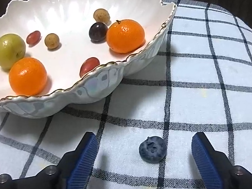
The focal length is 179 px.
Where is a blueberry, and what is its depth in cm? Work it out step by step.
Pixel: (152, 149)
Edges: (144, 140), (163, 159)
Size in the image = sqrt((163 - 144)^2 + (159 - 140)^2) = 27 px
Real size ≈ 2.1 cm
Distance = focal length * real size / size in the image = 179 * 2.1 / 27 = 13.9 cm
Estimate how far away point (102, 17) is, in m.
0.25
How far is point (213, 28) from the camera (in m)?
0.28
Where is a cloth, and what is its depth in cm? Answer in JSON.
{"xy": [214, 66], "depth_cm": 21.3}
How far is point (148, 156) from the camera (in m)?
0.13
